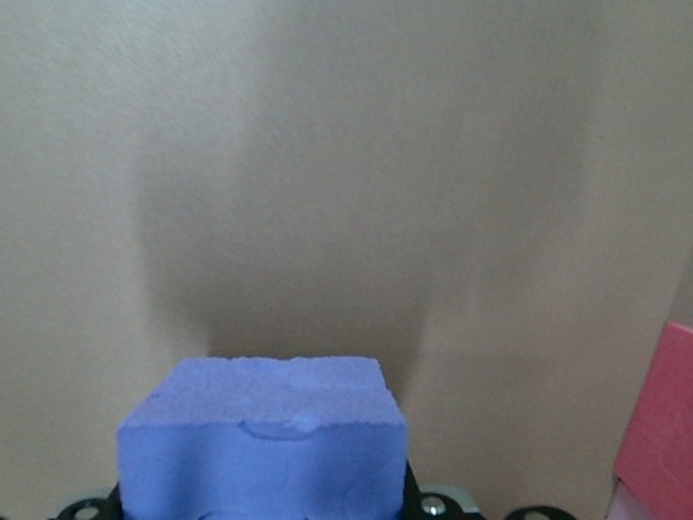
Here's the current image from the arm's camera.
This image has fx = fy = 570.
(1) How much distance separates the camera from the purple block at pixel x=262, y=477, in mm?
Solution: About 107 mm
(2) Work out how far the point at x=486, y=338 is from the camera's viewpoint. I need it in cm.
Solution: About 19.9 cm
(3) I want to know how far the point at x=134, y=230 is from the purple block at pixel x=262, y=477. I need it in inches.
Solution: About 4.0 in
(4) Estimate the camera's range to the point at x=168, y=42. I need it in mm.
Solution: About 170 mm
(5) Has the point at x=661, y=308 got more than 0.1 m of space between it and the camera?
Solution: Yes
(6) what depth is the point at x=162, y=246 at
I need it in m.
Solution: About 0.180 m
